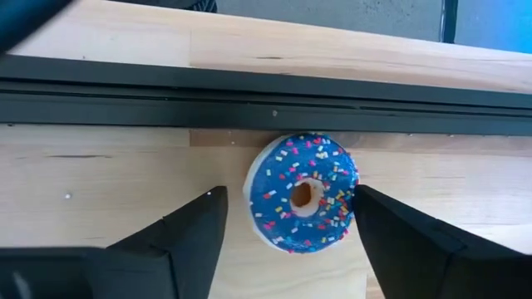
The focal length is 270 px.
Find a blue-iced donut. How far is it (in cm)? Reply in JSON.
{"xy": [303, 158], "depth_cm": 10.0}
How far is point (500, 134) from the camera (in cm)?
13.7
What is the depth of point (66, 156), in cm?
9.6
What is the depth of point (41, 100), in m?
0.083
